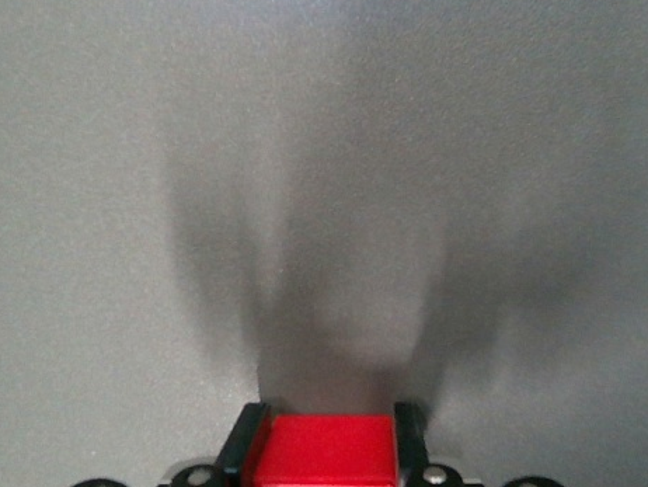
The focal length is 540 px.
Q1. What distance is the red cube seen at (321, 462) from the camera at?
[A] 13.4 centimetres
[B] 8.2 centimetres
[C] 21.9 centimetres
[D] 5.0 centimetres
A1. [A] 13.4 centimetres

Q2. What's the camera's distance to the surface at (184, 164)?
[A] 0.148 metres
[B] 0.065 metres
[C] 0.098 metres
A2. [A] 0.148 metres

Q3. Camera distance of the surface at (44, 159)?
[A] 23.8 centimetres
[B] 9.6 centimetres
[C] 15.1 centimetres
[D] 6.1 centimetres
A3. [C] 15.1 centimetres

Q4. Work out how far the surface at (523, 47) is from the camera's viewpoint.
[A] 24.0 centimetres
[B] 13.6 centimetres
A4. [B] 13.6 centimetres

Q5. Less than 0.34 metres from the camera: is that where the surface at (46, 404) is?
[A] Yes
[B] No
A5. [A] Yes

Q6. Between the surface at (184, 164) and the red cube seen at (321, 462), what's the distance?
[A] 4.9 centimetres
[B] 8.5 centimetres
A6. [B] 8.5 centimetres

